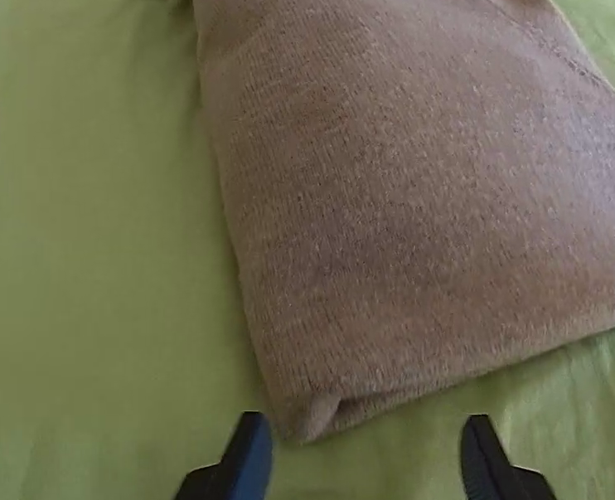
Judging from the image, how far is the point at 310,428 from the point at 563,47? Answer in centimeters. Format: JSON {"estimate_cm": 25.7}
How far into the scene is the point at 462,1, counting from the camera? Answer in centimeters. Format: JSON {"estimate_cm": 26.0}
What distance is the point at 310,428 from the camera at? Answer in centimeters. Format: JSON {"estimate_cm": 14.0}
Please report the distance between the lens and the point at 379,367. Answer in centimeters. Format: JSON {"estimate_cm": 14.0}
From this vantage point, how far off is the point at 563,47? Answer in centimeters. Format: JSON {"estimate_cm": 26.1}
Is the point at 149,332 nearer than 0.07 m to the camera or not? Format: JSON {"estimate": false}
